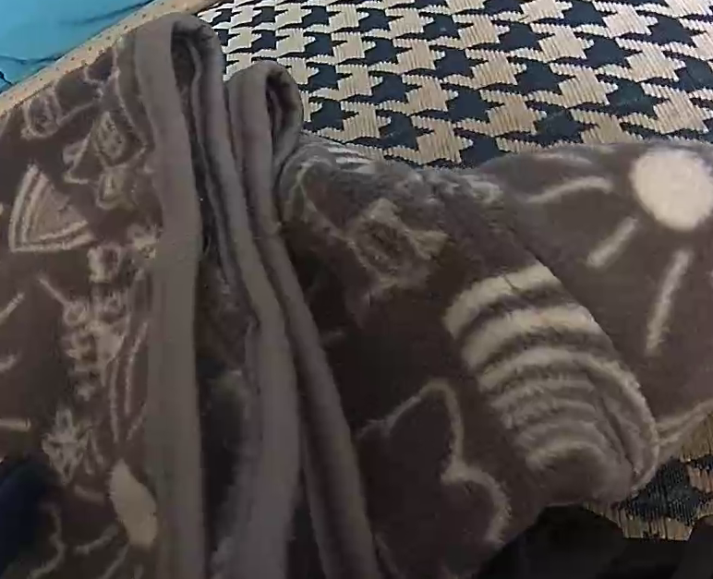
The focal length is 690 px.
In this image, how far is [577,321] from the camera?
3.77 inches

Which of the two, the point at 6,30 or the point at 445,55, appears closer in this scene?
the point at 445,55

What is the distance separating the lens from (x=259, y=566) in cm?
8.4

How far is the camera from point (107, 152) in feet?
0.473

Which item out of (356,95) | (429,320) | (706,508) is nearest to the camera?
(429,320)

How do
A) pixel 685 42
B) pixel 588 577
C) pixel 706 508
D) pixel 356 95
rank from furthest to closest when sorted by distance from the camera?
pixel 356 95, pixel 685 42, pixel 706 508, pixel 588 577

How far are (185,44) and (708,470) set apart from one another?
0.479 ft

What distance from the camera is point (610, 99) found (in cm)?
19.2

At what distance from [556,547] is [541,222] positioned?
4.9cm

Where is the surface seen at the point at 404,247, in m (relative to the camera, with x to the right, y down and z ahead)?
(0.008, -0.007, 0.108)

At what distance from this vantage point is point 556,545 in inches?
3.28

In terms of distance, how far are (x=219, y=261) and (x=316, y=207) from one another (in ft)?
0.063

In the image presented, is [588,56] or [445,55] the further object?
[445,55]

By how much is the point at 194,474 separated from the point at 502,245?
0.184 feet

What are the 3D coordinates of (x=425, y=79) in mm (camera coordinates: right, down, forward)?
(25, -71, 229)

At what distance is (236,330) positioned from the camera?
0.349ft

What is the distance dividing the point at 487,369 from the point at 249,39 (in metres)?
0.238

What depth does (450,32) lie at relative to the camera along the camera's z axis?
0.236 m

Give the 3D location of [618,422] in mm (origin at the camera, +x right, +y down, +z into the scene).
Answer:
(37, 18, 91)

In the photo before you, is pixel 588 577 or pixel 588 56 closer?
pixel 588 577

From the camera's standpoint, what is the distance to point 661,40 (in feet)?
0.637

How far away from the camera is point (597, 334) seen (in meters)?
0.096

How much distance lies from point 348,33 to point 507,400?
0.672ft
